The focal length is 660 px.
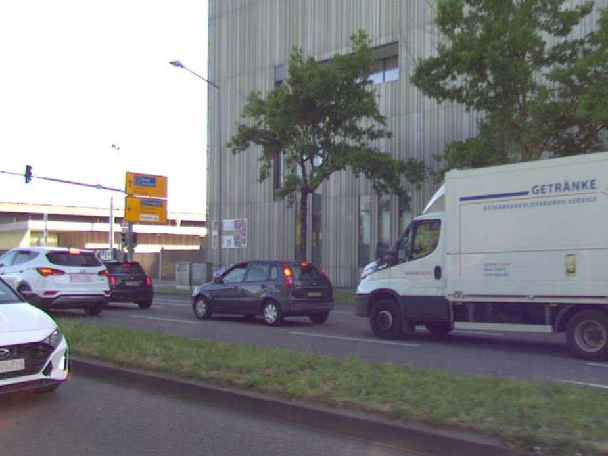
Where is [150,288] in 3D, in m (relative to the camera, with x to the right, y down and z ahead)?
(-4.57, 1.77, 20.01)

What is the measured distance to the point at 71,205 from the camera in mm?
73507

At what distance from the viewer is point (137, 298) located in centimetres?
1972

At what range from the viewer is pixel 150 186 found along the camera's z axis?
36.4 metres

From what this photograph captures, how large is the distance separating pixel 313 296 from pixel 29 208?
211 feet

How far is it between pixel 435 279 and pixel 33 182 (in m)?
26.2

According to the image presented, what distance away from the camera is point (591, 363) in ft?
29.2

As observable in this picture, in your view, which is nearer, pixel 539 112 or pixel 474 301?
pixel 474 301

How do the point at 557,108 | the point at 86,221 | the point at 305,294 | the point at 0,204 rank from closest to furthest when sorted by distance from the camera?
1. the point at 305,294
2. the point at 557,108
3. the point at 0,204
4. the point at 86,221

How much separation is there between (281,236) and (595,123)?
20889mm

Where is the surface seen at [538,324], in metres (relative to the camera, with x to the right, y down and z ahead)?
(3.91, 1.57, 10.62)

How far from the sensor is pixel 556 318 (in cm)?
963

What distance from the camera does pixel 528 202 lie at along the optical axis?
9.74m

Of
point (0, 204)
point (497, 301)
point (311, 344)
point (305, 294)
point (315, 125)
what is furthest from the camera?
point (0, 204)

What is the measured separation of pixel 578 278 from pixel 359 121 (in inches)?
760

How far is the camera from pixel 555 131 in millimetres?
19207

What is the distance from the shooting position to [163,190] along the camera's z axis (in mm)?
36868

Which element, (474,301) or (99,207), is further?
(99,207)

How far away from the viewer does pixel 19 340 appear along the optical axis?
7728mm

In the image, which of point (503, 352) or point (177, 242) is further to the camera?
point (177, 242)

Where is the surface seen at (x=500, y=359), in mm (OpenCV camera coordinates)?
(2898, 1872, 9429)

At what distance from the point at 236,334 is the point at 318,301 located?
223cm

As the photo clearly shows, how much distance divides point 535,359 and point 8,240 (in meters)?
63.0
